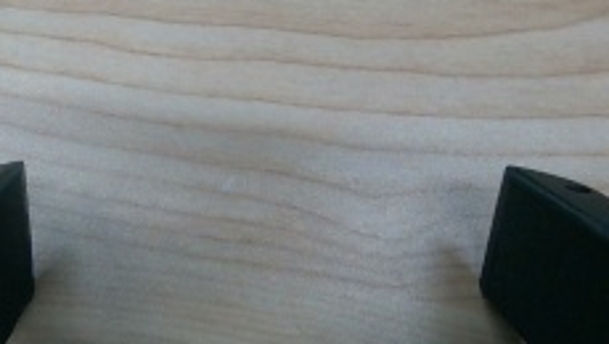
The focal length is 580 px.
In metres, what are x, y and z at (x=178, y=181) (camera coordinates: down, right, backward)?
(0.002, -0.028, -0.125)

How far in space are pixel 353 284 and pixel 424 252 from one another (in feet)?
0.055

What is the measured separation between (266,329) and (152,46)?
0.071m

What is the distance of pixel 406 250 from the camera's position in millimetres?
128

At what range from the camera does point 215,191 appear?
12.5 centimetres

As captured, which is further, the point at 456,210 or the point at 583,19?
the point at 583,19

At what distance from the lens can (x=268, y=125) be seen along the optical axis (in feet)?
0.433

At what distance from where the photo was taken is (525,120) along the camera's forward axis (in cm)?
14.1

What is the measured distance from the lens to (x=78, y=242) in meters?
0.118

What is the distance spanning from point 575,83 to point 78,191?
11.7cm

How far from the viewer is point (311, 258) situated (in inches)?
4.89

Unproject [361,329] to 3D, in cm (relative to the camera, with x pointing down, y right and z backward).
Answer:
(3.2, 1.1, -12.2)

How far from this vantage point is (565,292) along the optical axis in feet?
0.285

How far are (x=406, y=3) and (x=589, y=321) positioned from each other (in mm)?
90

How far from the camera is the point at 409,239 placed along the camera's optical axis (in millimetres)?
129

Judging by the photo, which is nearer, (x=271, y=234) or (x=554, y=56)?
(x=271, y=234)

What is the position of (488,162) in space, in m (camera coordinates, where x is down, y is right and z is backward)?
(-0.002, 0.040, -0.137)

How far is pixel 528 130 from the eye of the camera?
0.141m

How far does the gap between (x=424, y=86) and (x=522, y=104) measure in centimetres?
2.2

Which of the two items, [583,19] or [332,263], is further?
[583,19]

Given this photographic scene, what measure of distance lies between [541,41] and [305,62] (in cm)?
5.7
